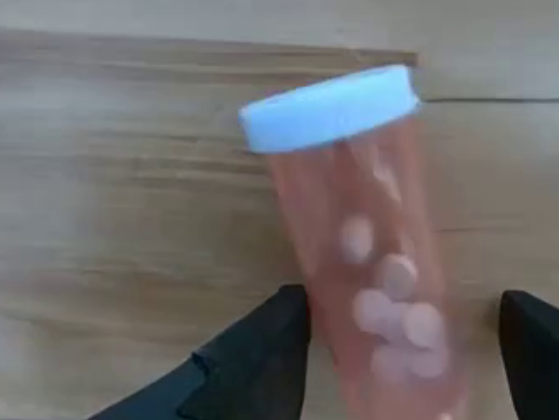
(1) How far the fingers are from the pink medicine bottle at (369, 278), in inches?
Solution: ~0.6 inches
